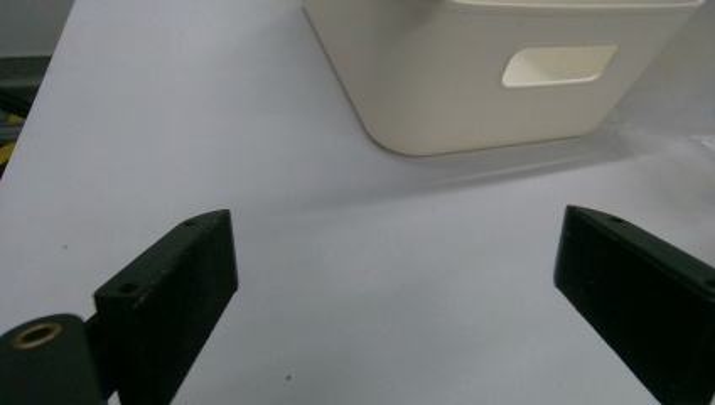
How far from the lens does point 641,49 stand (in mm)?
204

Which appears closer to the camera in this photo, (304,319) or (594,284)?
(594,284)

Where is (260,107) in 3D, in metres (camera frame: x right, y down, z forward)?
(-0.067, -0.065, 0.250)

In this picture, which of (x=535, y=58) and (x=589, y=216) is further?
(x=535, y=58)

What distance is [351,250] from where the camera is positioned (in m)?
0.181

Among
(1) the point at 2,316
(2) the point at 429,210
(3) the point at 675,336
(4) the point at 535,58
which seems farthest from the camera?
(4) the point at 535,58

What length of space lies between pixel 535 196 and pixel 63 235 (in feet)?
0.823

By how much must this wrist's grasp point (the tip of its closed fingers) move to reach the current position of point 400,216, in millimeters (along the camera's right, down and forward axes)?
(13, 0, 85)

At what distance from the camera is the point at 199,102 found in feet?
0.808

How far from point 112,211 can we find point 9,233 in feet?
0.137

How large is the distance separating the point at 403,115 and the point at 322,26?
13.4cm

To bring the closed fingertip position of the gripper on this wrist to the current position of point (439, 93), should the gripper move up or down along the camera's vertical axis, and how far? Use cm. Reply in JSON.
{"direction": "up", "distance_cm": 6.3}

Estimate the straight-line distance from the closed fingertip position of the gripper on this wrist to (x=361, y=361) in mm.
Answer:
66

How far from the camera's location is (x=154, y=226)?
0.179 metres

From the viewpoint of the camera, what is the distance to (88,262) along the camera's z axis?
16.3 centimetres

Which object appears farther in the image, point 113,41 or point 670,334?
point 113,41

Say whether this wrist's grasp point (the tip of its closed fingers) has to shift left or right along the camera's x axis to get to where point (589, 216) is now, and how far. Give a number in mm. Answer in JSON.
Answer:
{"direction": "right", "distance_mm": 47}

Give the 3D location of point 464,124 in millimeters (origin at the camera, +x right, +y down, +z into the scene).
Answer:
(61, -45, 210)

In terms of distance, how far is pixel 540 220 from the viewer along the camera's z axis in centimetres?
20.8

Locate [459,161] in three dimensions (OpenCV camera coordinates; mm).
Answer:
(65, -27, 234)

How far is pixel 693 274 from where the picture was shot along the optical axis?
0.066 meters

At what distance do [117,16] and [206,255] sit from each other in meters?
0.341

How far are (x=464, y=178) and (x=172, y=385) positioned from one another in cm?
19.4

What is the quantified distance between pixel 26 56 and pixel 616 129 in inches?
64.36

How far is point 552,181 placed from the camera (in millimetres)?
231

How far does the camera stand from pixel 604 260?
0.276 feet

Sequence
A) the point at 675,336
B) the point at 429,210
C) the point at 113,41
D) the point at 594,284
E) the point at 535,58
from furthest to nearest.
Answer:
the point at 535,58 > the point at 113,41 > the point at 429,210 > the point at 594,284 > the point at 675,336
